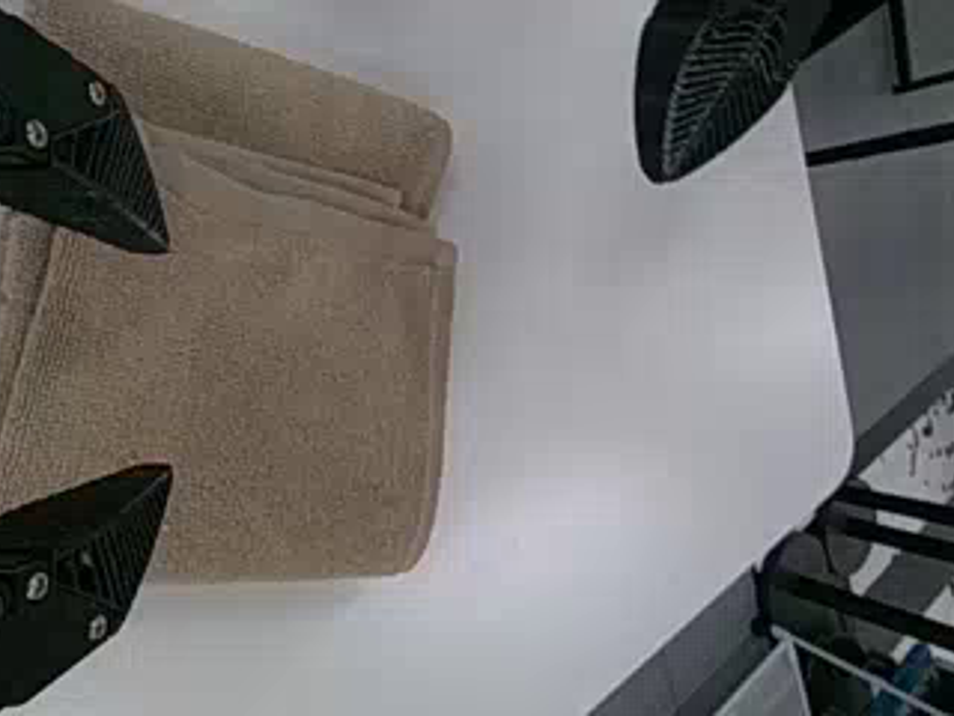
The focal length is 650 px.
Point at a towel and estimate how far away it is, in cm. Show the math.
Pixel: (237, 359)
Edge pixels: (199, 579), (230, 114)
Apparent size = √((230 - 199)² + (579 - 114)²) = 466 px
Actual size ≈ 18.8 cm
Distance = focal length · actual size / apparent size = 650 · 18.8 / 466 = 26.2 cm
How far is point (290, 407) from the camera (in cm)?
26.5
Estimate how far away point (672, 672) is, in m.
1.692
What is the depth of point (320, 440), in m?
0.270
